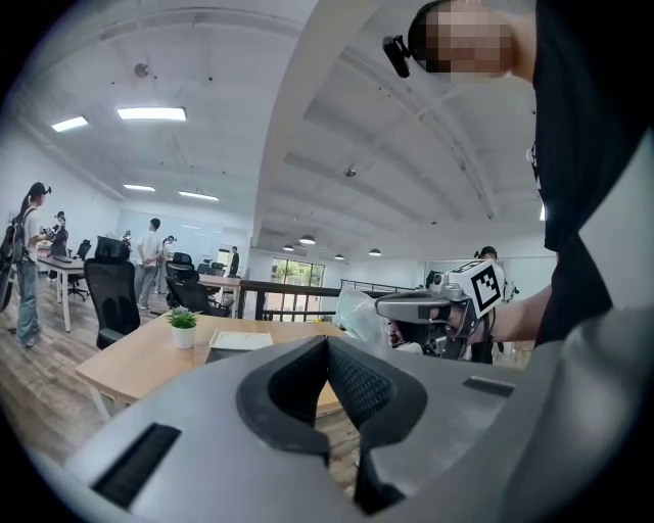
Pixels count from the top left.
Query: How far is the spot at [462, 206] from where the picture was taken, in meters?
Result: Around 3.80 m.
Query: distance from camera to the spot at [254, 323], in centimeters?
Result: About 98 cm from the camera.
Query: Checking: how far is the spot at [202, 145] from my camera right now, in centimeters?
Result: Its depth is about 254 cm.
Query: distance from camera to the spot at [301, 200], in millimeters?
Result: It's roughly 4937 mm from the lens.
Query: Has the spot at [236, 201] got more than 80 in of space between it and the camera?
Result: Yes
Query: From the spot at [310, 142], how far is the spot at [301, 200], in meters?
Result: Around 2.33 m.
